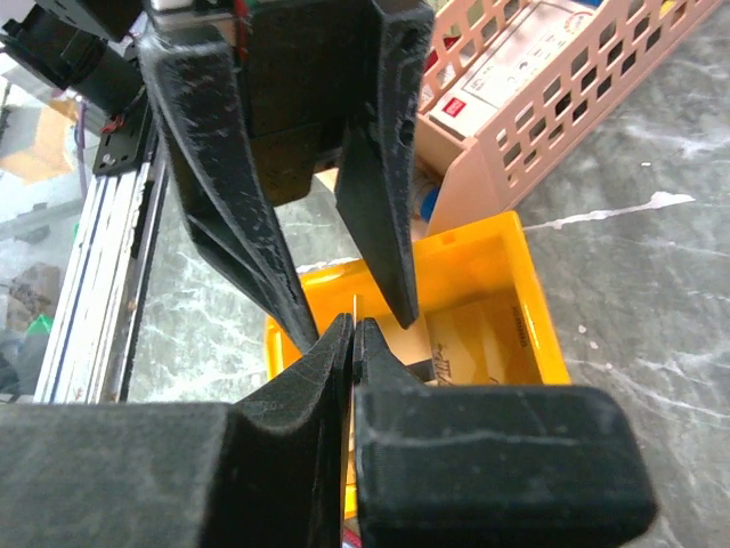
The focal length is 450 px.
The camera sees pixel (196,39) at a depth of 12.0 cm.
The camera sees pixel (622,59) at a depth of 26.3 cm.
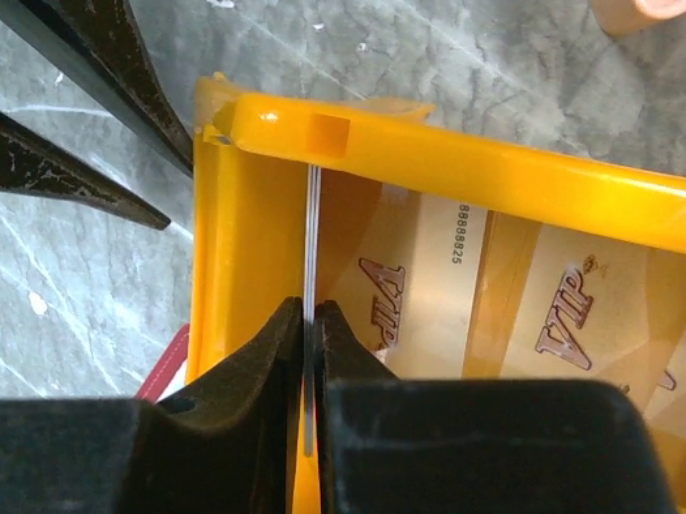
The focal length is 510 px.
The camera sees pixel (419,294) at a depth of 15.8 cm.
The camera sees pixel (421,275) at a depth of 15.6 cm.
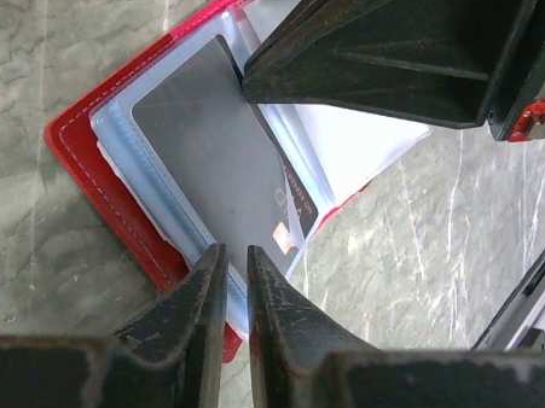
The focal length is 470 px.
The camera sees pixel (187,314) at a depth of 9.4 cm.
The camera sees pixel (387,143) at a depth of 21.2 cm.
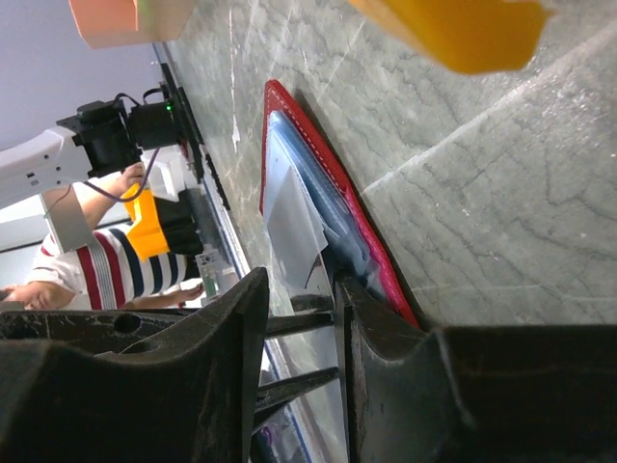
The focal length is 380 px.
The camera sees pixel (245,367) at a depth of 9.4 cm.
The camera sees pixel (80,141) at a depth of 48.8 cm.
